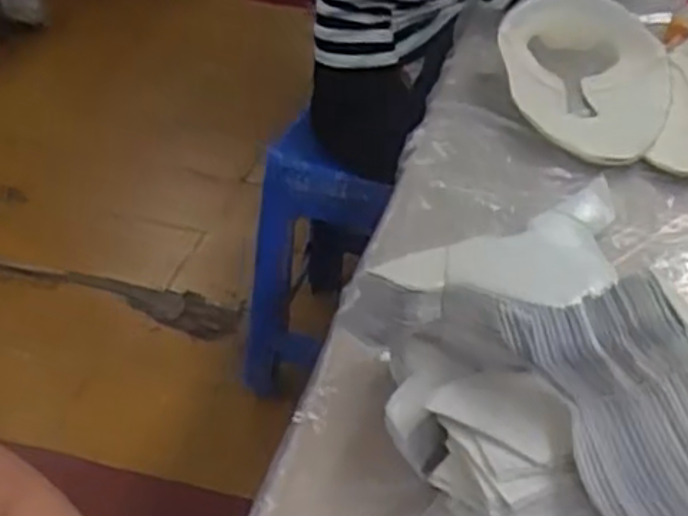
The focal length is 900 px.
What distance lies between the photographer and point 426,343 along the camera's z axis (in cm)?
54.8

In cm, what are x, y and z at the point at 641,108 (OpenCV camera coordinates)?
(28.7, -14.4, 85.0)

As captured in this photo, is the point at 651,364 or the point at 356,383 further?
the point at 356,383

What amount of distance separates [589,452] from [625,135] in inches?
18.12

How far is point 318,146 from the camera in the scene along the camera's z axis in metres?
1.347

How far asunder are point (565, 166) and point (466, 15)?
34.7cm

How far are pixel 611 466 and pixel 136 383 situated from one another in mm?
1355

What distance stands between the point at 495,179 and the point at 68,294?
46.20 inches

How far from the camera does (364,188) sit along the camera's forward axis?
1247 millimetres

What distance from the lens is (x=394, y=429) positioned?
51.9 centimetres

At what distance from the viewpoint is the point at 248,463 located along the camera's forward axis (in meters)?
1.548

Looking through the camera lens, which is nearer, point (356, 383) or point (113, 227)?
point (356, 383)

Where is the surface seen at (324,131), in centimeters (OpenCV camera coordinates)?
(-2.6, -18.2, 130.2)

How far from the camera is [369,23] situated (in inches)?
44.78

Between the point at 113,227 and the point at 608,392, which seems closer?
the point at 608,392

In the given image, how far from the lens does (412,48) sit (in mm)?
1118

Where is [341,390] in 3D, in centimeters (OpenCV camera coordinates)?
(-0.1, 8.9, 60.3)

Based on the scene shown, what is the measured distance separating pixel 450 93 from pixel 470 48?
7.5cm

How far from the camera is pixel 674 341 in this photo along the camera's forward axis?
0.410 metres

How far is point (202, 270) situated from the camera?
5.855 ft

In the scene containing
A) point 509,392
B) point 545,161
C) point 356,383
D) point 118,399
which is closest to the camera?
point 509,392

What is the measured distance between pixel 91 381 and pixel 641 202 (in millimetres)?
1229

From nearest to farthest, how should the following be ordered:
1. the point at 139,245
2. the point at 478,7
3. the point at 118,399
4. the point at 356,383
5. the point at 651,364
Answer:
the point at 651,364, the point at 356,383, the point at 478,7, the point at 118,399, the point at 139,245
